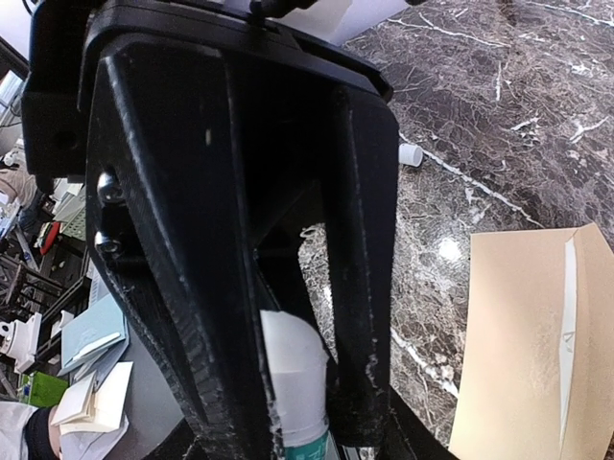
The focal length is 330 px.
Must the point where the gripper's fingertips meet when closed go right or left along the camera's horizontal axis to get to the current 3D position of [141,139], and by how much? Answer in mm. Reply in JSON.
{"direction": "left", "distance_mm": 22}

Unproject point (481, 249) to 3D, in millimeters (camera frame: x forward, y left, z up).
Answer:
(271, -168, -17)

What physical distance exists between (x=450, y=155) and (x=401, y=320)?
0.192 metres

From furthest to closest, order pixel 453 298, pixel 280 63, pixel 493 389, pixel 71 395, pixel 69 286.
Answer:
pixel 69 286, pixel 71 395, pixel 453 298, pixel 493 389, pixel 280 63

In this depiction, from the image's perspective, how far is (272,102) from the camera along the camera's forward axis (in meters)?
0.069

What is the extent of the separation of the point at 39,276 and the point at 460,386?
3055 mm

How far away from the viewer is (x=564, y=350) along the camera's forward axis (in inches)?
7.37

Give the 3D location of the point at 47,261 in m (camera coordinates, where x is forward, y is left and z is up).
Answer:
(2.830, 2.702, -0.327)

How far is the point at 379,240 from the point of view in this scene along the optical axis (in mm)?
65

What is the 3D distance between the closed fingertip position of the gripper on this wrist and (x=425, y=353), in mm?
203

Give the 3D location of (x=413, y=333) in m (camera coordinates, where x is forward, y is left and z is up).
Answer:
(0.270, -0.103, -0.091)

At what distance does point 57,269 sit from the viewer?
3133 mm

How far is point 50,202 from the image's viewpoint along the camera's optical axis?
2638 millimetres

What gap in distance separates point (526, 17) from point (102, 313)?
3.002 ft

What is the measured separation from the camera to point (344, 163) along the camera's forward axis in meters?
0.066

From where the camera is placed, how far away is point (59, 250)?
3.041m

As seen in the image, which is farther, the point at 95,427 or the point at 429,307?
the point at 95,427

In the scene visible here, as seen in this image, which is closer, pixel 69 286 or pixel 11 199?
pixel 11 199

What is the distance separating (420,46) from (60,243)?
3232 mm

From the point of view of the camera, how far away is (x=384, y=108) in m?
0.075

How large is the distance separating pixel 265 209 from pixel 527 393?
0.817 ft

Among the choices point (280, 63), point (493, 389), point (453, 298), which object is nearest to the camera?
point (280, 63)

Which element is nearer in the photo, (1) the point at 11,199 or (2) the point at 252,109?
(2) the point at 252,109

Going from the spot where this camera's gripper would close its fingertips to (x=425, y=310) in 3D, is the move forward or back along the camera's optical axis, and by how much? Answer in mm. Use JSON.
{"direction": "forward", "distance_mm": 182}

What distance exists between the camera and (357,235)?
0.064 meters

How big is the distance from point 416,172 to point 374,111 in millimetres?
306

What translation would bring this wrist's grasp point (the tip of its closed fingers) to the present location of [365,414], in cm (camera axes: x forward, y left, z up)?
(-3.6, -1.3, 1.5)
